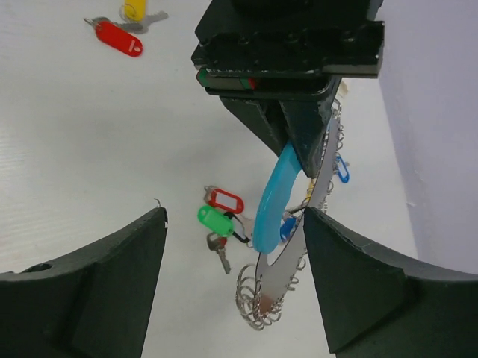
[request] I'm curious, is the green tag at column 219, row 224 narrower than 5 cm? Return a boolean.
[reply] True
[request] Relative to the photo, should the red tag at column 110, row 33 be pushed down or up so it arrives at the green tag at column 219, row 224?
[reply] Down
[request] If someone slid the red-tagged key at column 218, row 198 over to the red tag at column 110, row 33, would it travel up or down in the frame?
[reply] Up
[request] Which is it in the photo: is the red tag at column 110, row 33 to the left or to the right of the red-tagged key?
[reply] Left
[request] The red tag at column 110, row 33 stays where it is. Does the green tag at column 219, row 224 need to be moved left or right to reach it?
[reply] Left
